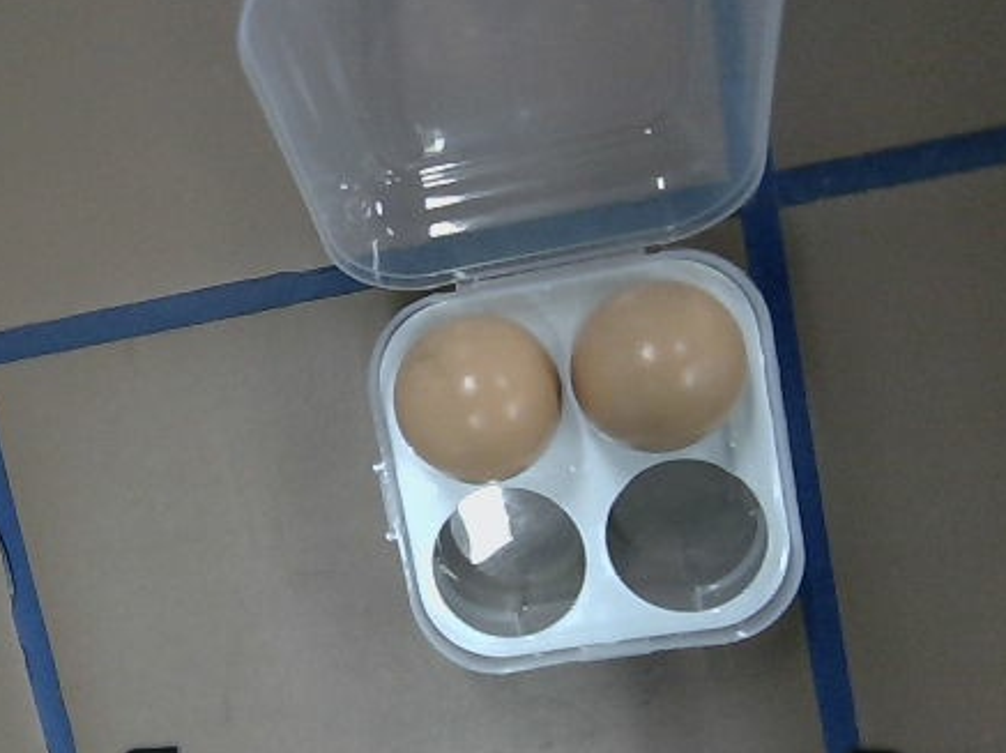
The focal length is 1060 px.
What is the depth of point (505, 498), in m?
0.281
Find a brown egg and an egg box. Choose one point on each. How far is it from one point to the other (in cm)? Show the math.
Brown egg: at (475, 383), depth ~ 24.6 cm
Egg box: at (512, 72), depth ~ 29.0 cm
Difference across the image ~ 8.8 cm
Depth difference = 29.0 - 24.6 = 4.4 cm
Total distance = sqrt(difference across the image**2 + depth difference**2) = sqrt(8.8**2 + 4.4**2) = 9.8 cm
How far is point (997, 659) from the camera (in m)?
0.297
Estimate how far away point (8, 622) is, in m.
0.338
